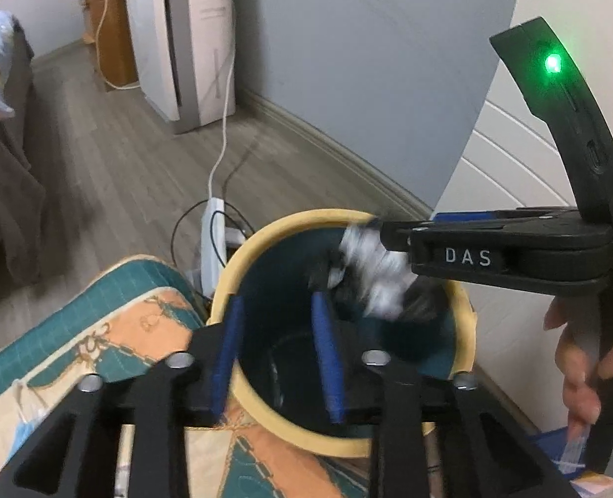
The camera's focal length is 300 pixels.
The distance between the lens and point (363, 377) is 80 mm.
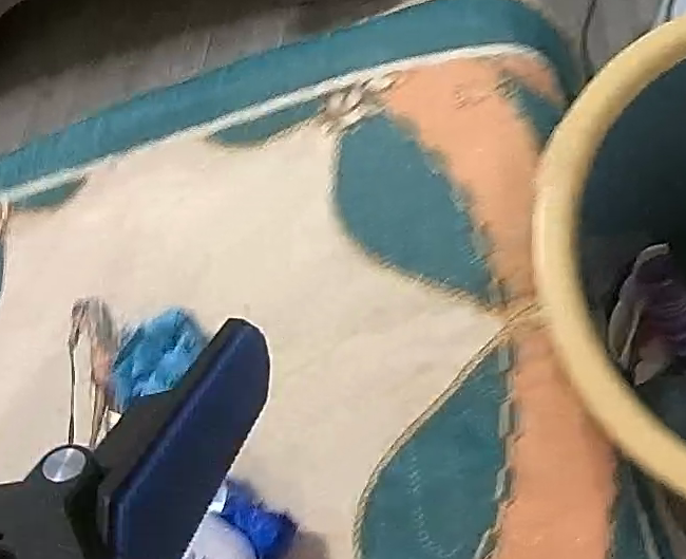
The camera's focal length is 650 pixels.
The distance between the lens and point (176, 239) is 399 mm.
